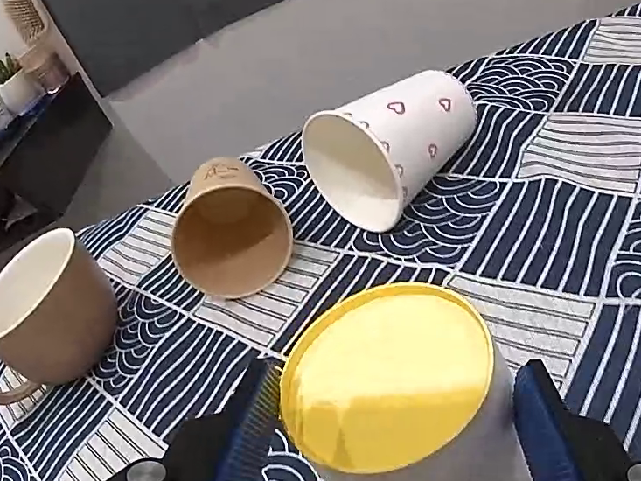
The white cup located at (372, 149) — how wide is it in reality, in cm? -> roughly 6.1 centimetres
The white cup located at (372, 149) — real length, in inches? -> Around 4.1 inches, longest side.
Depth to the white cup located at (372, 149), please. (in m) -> The depth is 0.290 metres.
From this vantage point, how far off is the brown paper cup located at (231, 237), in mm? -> I'd say 331 millimetres.
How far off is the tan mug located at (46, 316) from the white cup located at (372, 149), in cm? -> It's about 21.8 centimetres.
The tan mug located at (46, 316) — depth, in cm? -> Depth: 27.2 centimetres.
